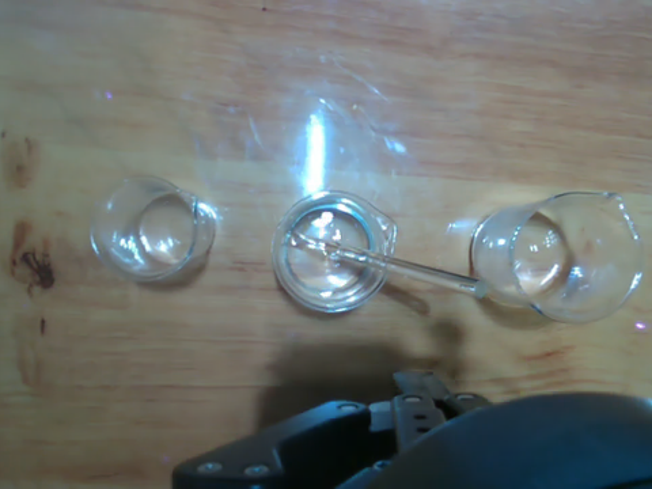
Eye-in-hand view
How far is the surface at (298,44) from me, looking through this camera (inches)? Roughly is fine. 20 in.
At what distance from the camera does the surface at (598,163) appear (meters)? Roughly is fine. 0.51 m.
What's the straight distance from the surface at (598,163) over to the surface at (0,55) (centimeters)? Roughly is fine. 50 cm.
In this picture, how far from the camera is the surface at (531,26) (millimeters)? 508 mm.
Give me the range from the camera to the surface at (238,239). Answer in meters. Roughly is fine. 0.51 m.
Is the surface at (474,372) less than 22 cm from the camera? Nope.
